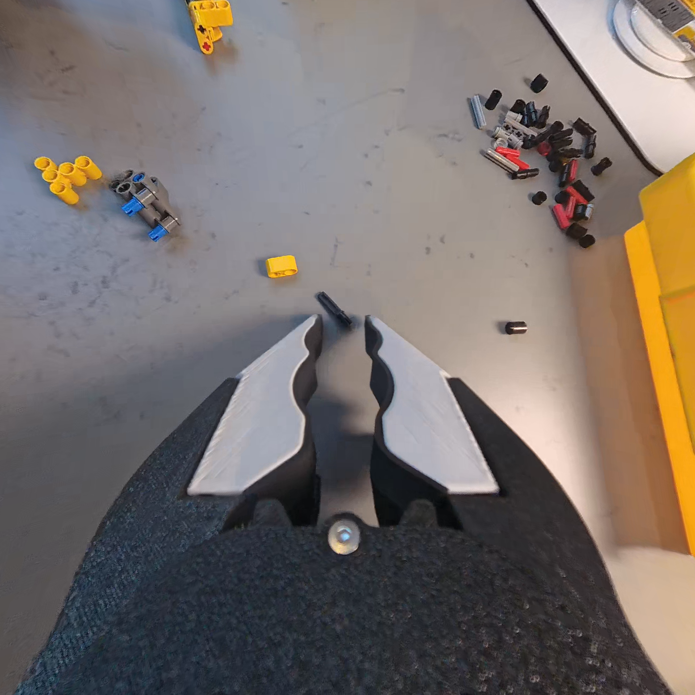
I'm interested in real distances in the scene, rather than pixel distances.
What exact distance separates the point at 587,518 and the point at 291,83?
0.304 metres

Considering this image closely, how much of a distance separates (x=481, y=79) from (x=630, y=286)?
172 mm

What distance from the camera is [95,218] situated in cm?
15.3

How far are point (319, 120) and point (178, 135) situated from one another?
0.274ft

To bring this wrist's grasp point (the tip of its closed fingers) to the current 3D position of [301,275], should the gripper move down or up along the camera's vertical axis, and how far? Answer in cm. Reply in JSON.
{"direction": "up", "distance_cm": 2.5}

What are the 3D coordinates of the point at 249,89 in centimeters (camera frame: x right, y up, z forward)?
(-6.1, 15.9, 18.0)

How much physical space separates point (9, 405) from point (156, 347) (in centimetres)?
6.5

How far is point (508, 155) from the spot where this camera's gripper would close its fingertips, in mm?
156

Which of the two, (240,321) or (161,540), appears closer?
(161,540)

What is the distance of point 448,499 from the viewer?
6.2cm

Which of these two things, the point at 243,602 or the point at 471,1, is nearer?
the point at 243,602

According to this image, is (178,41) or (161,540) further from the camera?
(178,41)

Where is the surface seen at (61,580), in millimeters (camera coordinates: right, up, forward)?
(-119, -97, 121)

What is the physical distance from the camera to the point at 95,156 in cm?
16.0

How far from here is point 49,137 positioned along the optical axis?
0.521ft

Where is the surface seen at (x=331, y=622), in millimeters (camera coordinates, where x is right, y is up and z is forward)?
(-2, -40, 42)

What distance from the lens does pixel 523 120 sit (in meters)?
0.197

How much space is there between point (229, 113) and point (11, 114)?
11.4 cm

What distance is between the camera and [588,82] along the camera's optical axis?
0.216 meters

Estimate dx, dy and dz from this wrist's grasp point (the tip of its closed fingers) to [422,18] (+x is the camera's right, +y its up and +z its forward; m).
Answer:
(0.054, 0.222, 0.056)

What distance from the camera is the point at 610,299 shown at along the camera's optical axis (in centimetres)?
18.0

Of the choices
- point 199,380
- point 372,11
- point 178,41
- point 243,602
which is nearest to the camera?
point 243,602

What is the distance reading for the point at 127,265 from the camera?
15.1 cm

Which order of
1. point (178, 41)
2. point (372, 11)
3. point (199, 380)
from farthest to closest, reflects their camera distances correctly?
point (372, 11) > point (178, 41) > point (199, 380)

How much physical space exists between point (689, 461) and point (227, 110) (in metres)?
0.317

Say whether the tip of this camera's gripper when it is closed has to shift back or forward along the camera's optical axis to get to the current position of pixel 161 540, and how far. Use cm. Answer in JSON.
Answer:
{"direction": "back", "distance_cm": 9.8}

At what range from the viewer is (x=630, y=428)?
0.164m
